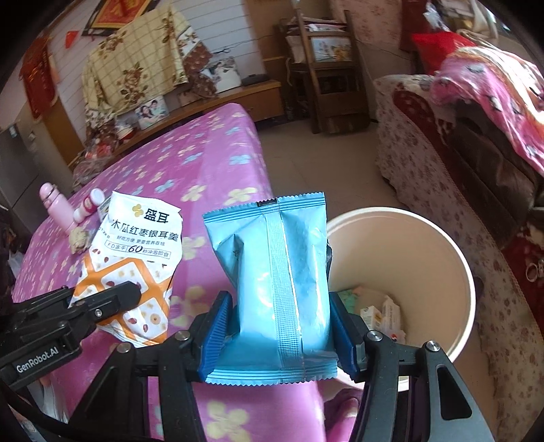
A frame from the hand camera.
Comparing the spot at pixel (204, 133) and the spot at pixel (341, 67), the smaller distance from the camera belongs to the spot at pixel (204, 133).
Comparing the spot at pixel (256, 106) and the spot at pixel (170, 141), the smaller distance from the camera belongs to the spot at pixel (170, 141).
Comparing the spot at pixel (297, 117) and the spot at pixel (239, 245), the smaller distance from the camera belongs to the spot at pixel (239, 245).
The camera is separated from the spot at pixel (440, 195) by forty-six centimetres.
